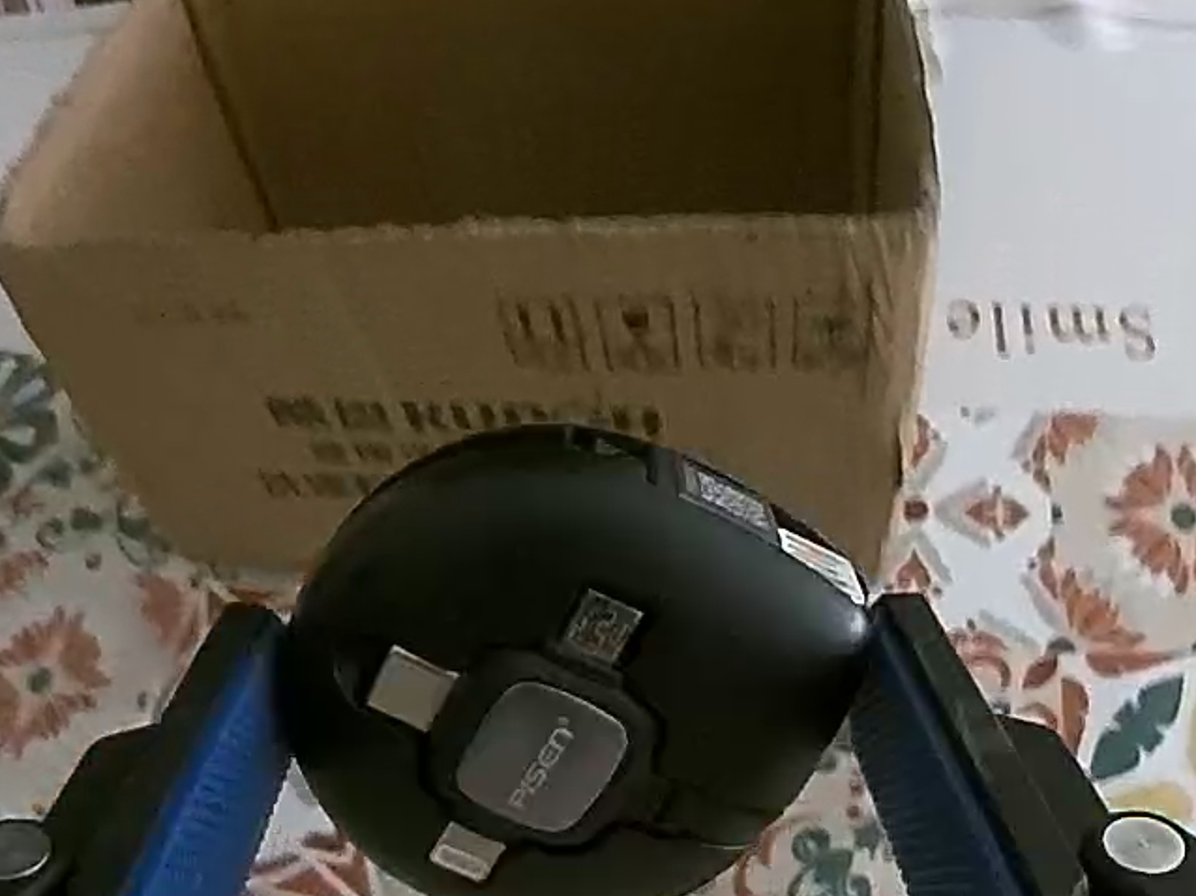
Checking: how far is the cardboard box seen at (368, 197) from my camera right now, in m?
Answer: 0.438 m
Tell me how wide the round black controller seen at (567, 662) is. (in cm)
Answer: 5.2 cm
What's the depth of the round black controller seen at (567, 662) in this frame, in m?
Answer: 0.102 m
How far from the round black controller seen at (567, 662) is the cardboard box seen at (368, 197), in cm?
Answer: 35.4 cm
